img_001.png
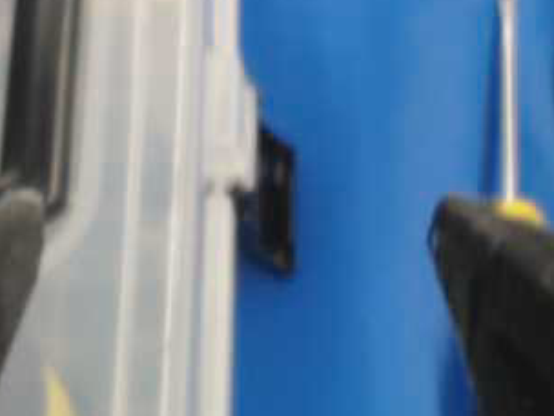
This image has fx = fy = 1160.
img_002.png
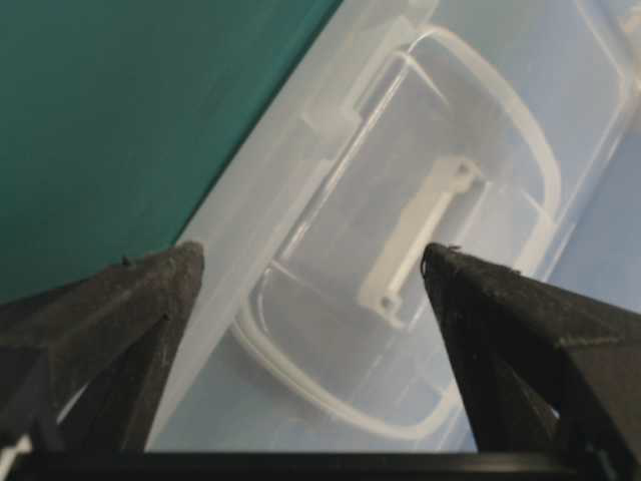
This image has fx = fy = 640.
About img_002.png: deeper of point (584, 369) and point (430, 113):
Point (430, 113)
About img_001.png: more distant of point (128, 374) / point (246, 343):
Point (246, 343)
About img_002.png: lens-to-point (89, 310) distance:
10.8 centimeters
